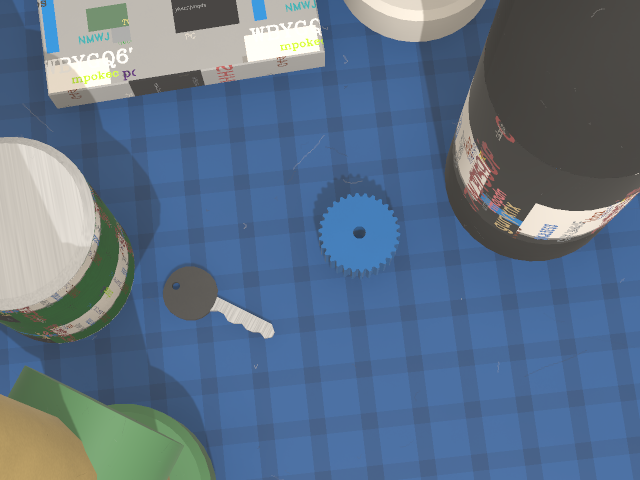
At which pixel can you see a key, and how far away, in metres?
(206,300), 0.582 metres

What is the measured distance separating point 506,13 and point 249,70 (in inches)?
9.05

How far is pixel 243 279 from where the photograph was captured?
58.7 cm

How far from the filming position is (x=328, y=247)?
1.877 ft

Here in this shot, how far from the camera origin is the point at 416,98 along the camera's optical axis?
0.608 meters

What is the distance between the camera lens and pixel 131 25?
59.5 cm

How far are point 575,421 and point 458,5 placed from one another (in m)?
0.213

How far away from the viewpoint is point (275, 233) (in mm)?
592

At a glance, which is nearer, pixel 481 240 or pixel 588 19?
pixel 588 19

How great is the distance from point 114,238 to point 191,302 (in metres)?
0.068

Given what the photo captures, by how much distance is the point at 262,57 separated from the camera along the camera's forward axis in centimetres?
59.0

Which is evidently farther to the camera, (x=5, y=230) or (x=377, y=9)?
(x=377, y=9)

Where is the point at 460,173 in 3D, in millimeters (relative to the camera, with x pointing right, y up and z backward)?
(65, 31, -543)

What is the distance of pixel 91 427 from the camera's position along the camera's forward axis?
1.264 ft

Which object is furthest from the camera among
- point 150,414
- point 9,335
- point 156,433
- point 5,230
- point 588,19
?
point 9,335

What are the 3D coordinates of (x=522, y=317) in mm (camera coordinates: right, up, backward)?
(101, -39, -582)

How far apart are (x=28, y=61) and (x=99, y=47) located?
1.84 inches

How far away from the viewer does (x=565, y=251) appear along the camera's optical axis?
57.4 cm
